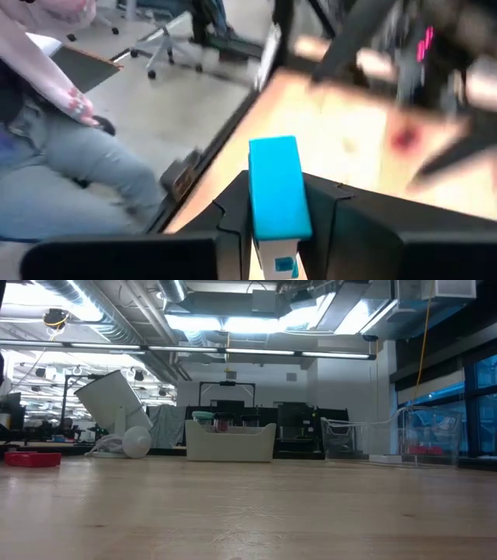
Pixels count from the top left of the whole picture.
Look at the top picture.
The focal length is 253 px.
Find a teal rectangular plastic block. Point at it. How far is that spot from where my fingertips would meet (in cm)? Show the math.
Where the fingertips would meet: at (272, 182), depth ≈ 10.9 cm
Teal rectangular plastic block: at (277, 203), depth ≈ 7.6 cm
Forward = object depth − fingertip depth = 7.6 − 10.9 = -3.3 cm
Right of the fingertips ≈ -0.2 cm
Down from the fingertips ≈ 0.1 cm
Distance = √(forward² + right² + down²) = √((-3.3)² + (-0.2)² + 0.1²) = 3.3 cm
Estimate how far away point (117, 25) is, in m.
2.634
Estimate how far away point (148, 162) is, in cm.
148.9
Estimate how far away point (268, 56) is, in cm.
61.8
